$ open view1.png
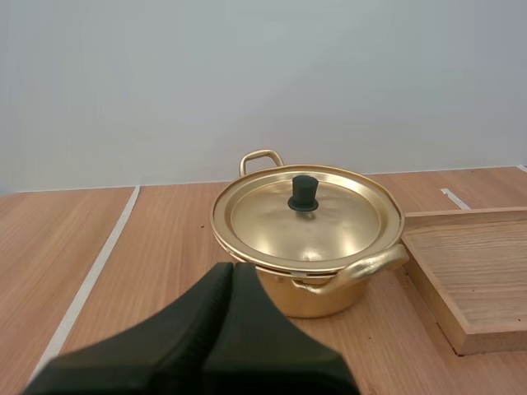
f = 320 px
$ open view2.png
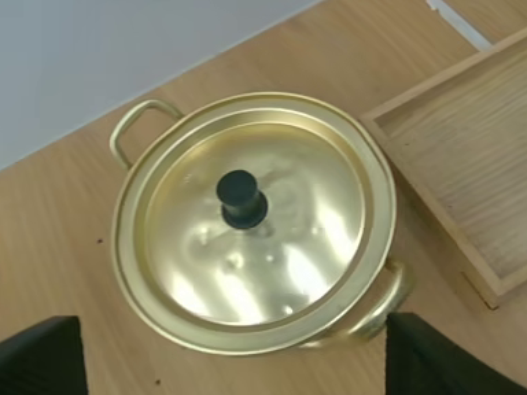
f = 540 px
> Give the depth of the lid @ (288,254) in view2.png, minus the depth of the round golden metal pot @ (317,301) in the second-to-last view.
4.5 cm
